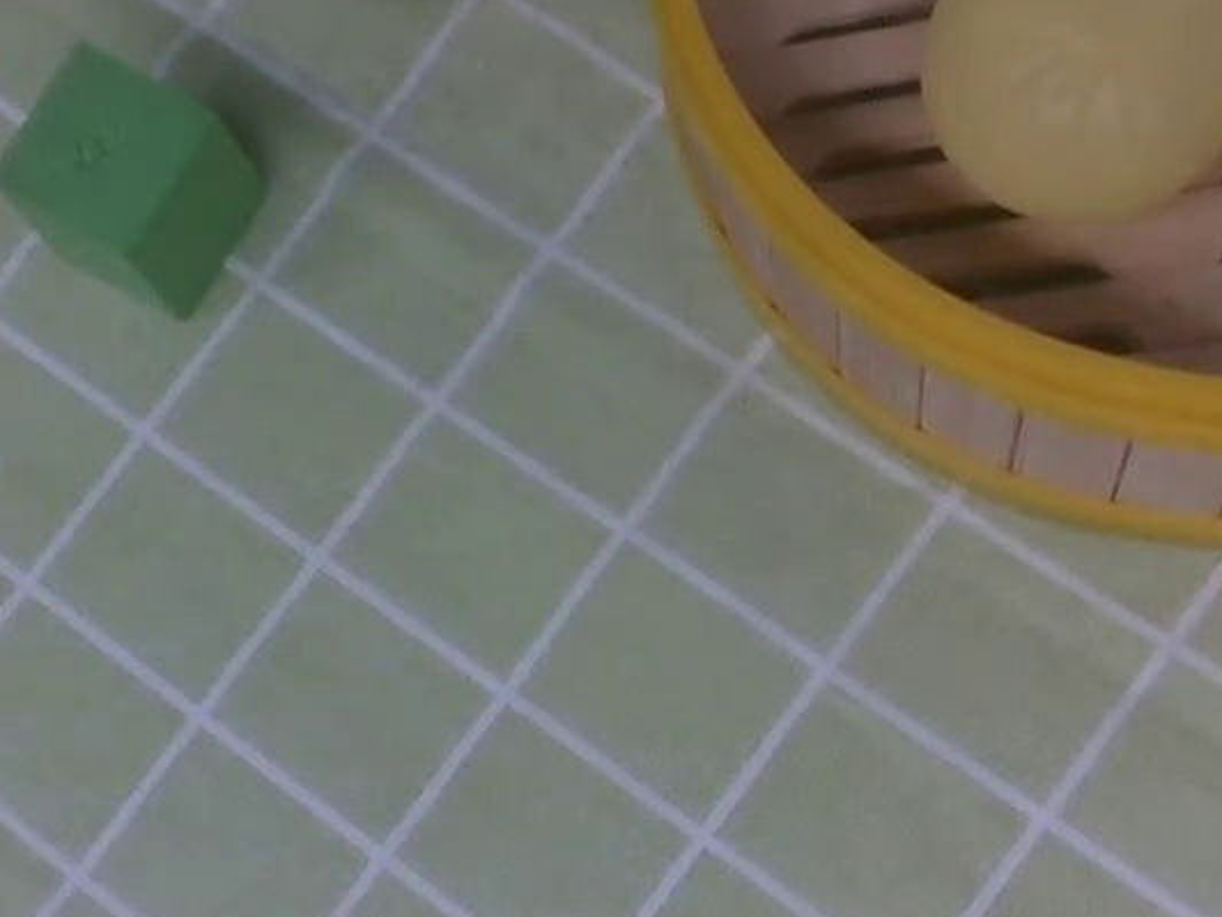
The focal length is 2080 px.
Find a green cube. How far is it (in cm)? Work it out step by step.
Pixel: (129, 180)
Endpoints: (28, 115), (236, 246)
Span in the image = √((236 - 28)² + (246 - 115)²) = 246 px
Physical span ≈ 4.8 cm
Depth = focal length × physical span / span in the image = 2080 × 4.8 / 246 = 40.6 cm
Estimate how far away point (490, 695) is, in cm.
40.4
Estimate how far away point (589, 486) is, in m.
0.408
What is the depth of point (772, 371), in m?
0.407
